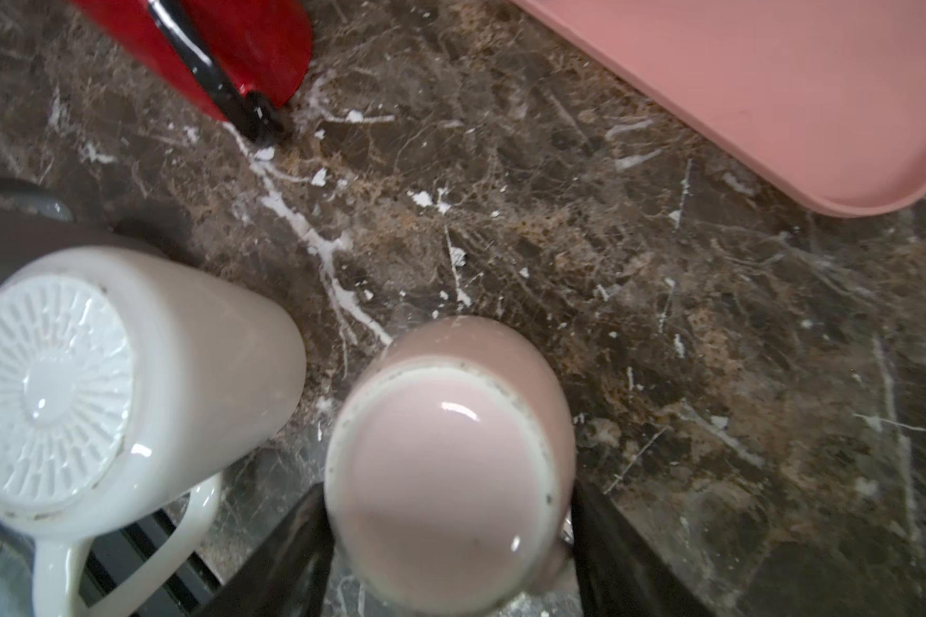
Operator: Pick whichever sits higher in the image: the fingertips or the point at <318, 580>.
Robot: The fingertips are higher in the image.
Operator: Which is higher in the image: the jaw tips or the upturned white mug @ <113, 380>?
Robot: In the image, the upturned white mug @ <113, 380> appears higher than the jaw tips.
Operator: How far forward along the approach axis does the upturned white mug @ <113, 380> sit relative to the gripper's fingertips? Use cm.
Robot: Around 2.6 cm to go.
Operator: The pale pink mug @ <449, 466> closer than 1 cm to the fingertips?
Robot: No
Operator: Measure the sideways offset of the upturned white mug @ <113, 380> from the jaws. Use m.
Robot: Looks like 0.104 m to the left.
